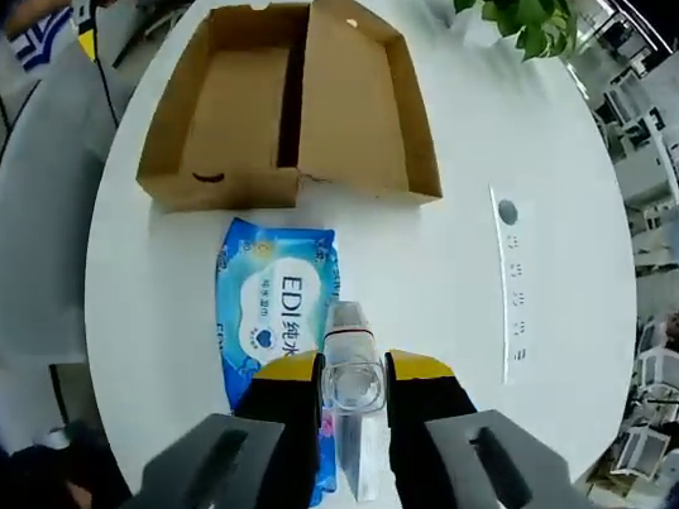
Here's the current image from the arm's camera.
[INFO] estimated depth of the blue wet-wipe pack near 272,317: 22.9cm.
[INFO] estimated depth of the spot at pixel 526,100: 39.8cm.
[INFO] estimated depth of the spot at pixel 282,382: 8.5cm.
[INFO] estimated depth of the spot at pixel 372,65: 30.3cm.
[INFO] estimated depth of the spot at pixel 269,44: 31.6cm.
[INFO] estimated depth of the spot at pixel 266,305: 22.9cm.
